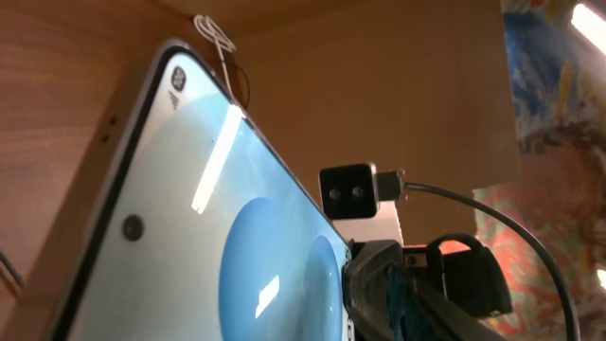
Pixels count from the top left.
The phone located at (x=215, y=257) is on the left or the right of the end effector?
left
